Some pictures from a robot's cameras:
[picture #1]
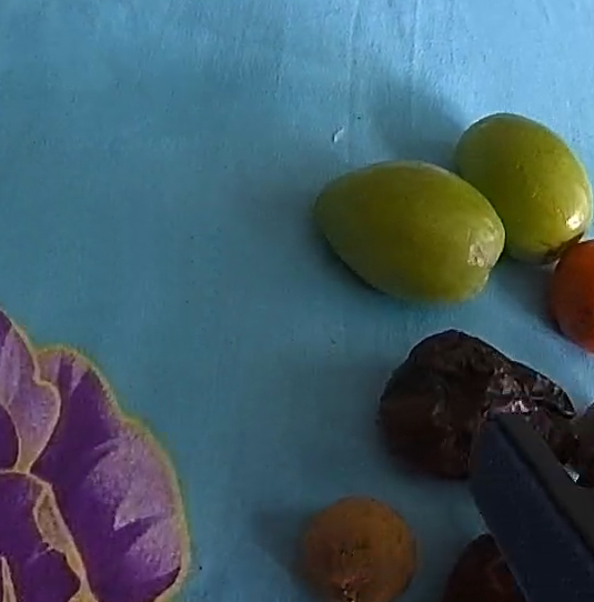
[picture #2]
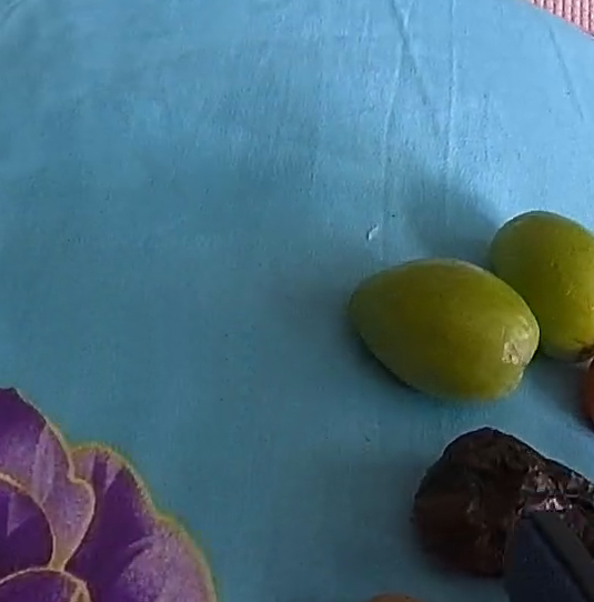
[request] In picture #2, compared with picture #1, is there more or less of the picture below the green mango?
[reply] less
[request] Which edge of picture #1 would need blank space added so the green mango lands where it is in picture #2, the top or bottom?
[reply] top
